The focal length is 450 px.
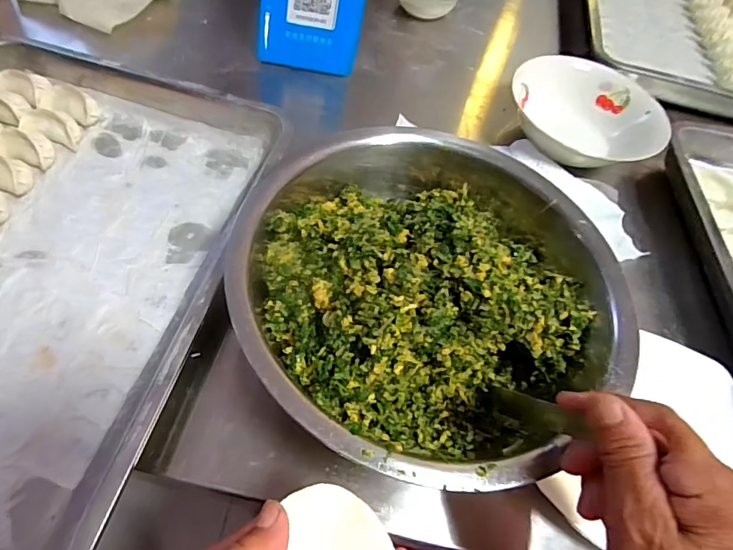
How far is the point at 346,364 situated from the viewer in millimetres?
292

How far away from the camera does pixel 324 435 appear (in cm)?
25.2

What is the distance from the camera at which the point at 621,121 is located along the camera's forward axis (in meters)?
0.56

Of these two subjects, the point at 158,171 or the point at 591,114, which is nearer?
the point at 158,171

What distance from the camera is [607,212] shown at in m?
0.50

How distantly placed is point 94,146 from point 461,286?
38.2cm

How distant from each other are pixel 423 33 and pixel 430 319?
50.5 cm

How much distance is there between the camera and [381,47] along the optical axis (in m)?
0.61

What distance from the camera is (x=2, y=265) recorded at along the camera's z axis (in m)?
0.34

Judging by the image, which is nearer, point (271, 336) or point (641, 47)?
point (271, 336)

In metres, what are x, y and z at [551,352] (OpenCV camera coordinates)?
(0.133, 0.056, 0.344)

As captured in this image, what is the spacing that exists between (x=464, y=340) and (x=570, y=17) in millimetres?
632

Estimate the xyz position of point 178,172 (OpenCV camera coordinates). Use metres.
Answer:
(-0.189, -0.103, 0.432)

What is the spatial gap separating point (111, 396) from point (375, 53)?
0.53 metres

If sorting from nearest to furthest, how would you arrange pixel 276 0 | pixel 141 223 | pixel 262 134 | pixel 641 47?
pixel 141 223 → pixel 262 134 → pixel 276 0 → pixel 641 47

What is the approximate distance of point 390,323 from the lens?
0.29m

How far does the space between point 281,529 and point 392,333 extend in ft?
0.42

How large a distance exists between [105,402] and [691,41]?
3.080ft

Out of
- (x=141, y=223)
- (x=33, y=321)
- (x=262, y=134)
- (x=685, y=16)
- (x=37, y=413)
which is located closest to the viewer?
(x=37, y=413)

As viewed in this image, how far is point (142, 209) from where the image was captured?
402 millimetres

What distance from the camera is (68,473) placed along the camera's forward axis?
0.924 feet

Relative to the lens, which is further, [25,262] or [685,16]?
[685,16]

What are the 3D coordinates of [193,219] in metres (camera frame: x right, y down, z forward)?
(-0.165, -0.053, 0.410)
